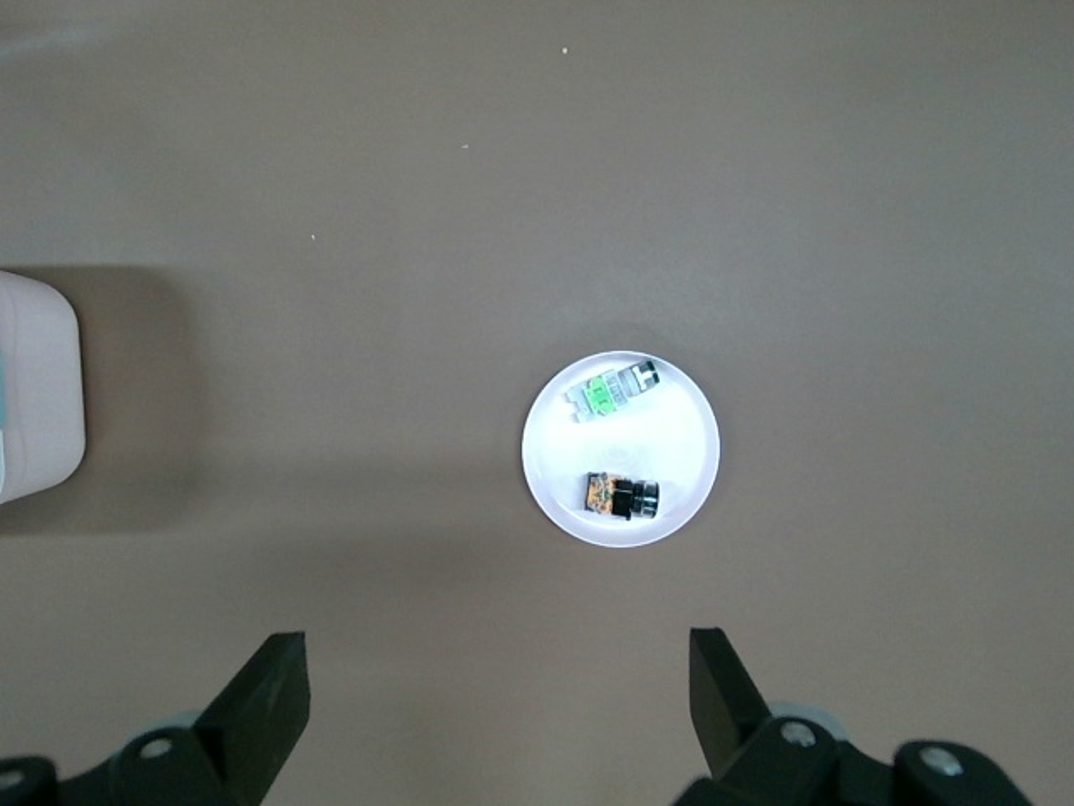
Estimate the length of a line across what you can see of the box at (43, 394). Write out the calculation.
Real size ≈ 18.6 cm
Edges: (43, 282), (43, 489)
Apparent size = 489 - 282 = 207 px
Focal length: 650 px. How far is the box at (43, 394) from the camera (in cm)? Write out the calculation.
Distance = focal length * real size / apparent size = 650 * 18.6 / 207 = 58.4 cm
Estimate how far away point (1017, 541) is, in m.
0.629
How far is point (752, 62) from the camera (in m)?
0.604
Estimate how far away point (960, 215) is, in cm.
61.1
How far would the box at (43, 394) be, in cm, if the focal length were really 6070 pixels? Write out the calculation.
Distance = focal length * real size / apparent size = 6070 * 18.6 / 207 = 545.4 cm
